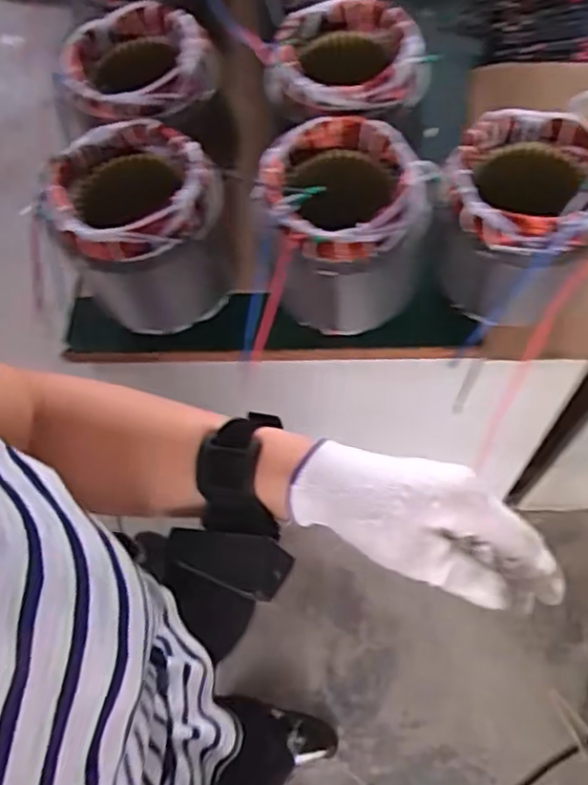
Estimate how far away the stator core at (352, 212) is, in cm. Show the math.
Edge pixels: (341, 115), (341, 336)
Physical size ~ 20.7 cm
Size in pixels = 336 - 115 = 221 px
Focal length ~ 670 px
Depth = focal length * physical size / size in pixels = 670 * 20.7 / 221 = 62.8 cm
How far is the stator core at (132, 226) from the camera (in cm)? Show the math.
Edge pixels: (133, 119), (132, 332)
Physical size ~ 20.6 cm
Size in pixels = sqrt((133 - 132)**2 + (332 - 119)**2) = 213 px
Depth = focal length * physical size / size in pixels = 670 * 20.6 / 213 = 64.8 cm
